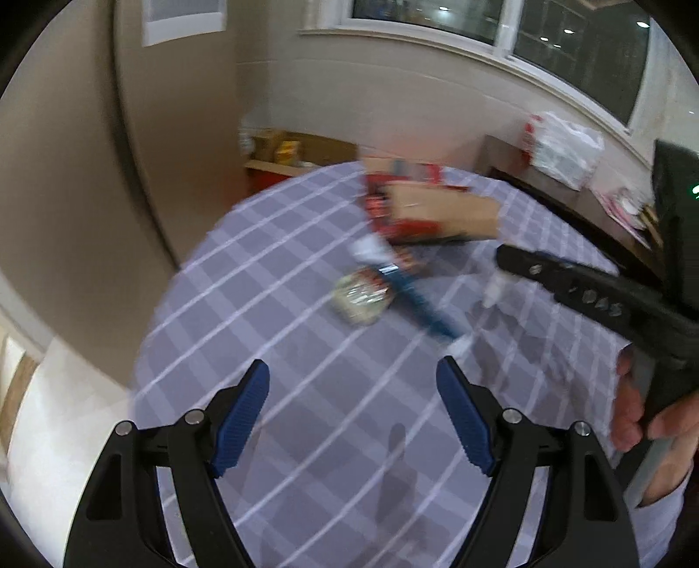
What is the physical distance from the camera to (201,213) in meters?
0.800

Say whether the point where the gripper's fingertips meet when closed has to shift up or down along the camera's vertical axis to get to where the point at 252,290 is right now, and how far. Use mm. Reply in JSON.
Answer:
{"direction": "up", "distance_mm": 36}

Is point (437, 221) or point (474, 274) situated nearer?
point (437, 221)

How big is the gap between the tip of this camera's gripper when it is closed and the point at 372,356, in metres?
0.036

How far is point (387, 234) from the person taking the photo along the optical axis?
19.5 centimetres

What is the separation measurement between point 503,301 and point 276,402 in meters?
0.192

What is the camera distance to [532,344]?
0.179m

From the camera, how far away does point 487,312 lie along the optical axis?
7.66 inches

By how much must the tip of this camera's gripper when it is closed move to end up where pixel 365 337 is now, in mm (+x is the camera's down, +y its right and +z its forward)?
(-5, 9, 41)

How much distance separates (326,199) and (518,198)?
29.0cm

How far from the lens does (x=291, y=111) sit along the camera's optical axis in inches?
41.32

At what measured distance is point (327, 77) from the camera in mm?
871

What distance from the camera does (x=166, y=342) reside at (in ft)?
0.488

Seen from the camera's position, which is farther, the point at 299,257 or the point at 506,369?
the point at 299,257

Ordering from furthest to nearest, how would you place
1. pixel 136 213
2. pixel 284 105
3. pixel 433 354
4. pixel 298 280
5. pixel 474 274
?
pixel 284 105
pixel 136 213
pixel 474 274
pixel 298 280
pixel 433 354

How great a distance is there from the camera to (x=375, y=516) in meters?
0.104

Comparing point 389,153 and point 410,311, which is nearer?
point 410,311

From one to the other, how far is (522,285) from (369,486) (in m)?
0.215

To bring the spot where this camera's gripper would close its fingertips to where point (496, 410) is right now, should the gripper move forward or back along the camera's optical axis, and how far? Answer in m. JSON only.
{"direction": "back", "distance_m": 0.057}

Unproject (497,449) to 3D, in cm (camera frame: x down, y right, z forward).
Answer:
(4.6, 4.2, 5.9)

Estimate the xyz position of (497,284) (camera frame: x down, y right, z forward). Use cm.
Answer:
(-0.5, 10.4, 17.1)

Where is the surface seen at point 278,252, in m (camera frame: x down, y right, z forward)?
(-0.031, -0.058, 0.208)

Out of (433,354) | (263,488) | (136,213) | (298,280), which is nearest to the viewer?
(263,488)

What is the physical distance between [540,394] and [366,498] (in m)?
0.143

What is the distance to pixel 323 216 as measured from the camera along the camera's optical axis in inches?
9.51

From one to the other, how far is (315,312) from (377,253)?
58 millimetres

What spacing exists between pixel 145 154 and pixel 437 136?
3.365 ft
